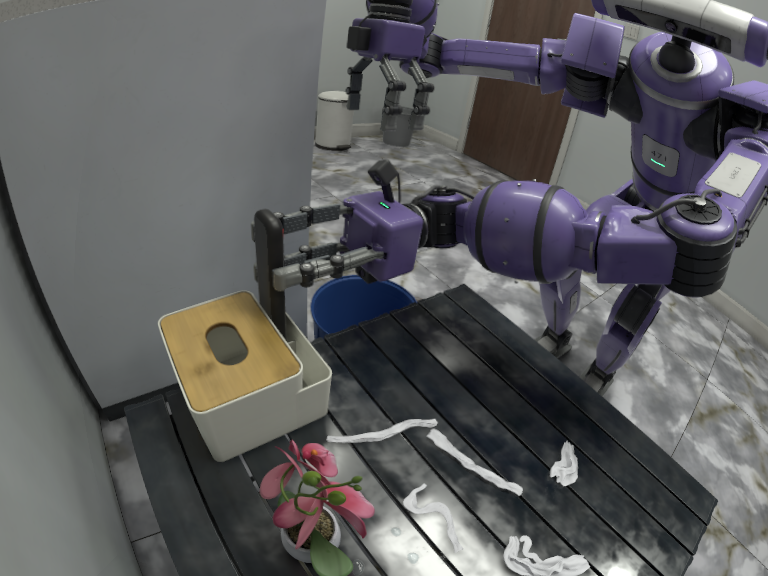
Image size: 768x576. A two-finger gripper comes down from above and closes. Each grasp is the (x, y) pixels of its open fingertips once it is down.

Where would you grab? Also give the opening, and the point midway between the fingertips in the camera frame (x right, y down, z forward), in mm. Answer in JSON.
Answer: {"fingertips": [[271, 513], [331, 454]], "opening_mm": 57, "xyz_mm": [-51, 122, 223]}

